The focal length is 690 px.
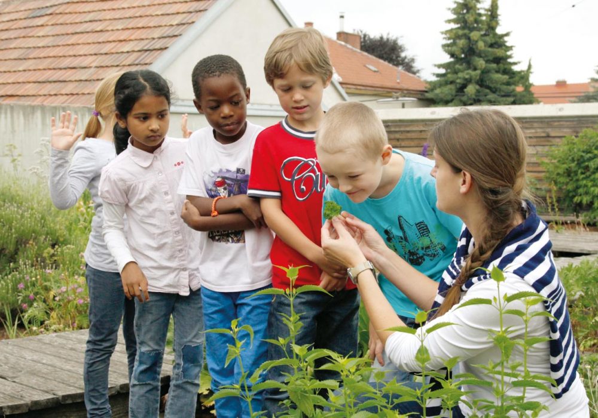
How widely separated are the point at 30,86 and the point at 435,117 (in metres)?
9.87

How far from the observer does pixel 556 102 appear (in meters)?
56.2

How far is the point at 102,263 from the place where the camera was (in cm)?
351

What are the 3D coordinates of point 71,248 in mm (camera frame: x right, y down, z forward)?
(-2300, 402, 6965)

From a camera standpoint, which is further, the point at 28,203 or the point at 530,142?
the point at 530,142

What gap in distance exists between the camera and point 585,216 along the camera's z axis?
12.2 meters

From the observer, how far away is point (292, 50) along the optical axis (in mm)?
2865

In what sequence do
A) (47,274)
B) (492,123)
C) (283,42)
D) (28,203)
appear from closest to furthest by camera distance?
(492,123) → (283,42) → (47,274) → (28,203)

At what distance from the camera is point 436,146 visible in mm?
2086

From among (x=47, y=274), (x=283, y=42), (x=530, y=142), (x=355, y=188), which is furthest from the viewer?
(x=530, y=142)

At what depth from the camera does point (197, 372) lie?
3.21 meters

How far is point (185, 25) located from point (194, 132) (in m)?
8.41

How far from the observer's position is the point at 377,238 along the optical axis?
8.23ft

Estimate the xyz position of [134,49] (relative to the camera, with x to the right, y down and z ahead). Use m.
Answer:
(-2.60, -2.53, 10.89)

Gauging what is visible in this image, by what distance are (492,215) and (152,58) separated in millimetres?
9187

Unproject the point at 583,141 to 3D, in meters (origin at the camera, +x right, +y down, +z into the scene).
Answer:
(5.23, -1.24, 12.66)

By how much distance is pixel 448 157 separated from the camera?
6.64 ft

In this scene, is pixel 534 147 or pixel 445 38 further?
pixel 445 38

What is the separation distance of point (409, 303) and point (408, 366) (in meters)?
0.66

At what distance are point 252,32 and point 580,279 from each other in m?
9.31

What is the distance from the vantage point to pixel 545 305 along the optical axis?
6.01 feet

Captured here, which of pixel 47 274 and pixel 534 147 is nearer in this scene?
pixel 47 274

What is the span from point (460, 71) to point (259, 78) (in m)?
27.1
